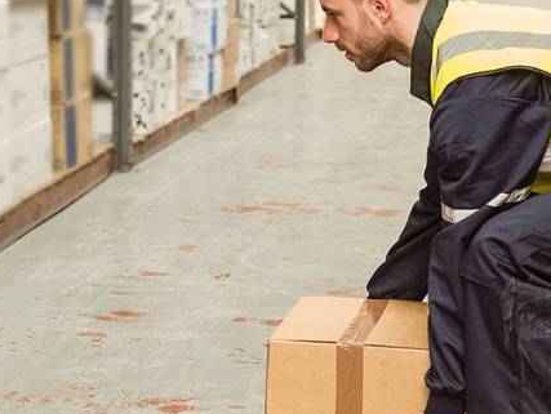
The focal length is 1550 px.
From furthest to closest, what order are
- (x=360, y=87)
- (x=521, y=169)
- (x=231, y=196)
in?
(x=360, y=87), (x=231, y=196), (x=521, y=169)

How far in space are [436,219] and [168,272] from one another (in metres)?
1.84

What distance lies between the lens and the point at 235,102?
864 cm

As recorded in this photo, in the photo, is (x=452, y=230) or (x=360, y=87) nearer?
(x=452, y=230)

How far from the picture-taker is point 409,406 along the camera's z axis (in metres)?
2.76

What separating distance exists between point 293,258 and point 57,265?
0.75m

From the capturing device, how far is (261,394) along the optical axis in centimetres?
361

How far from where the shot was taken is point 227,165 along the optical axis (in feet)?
21.9

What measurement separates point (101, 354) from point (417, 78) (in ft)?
4.80

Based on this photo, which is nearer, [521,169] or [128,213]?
[521,169]

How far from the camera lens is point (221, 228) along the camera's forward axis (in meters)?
5.41

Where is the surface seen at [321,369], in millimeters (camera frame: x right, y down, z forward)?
(84, 292, 2788)

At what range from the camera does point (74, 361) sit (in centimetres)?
385

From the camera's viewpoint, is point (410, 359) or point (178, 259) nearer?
point (410, 359)

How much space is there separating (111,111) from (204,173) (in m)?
0.46

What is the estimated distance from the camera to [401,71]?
10.3 metres

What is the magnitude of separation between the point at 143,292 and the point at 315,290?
1.65ft

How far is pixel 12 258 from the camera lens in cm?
494

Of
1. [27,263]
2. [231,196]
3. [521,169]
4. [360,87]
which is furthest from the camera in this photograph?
[360,87]

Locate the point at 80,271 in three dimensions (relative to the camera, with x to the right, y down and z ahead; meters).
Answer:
(-0.60, 0.20, 4.78)

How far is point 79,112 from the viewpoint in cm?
599

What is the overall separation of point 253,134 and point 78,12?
1906 millimetres

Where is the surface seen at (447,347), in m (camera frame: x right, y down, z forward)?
(0.30, 0.24, 2.67)
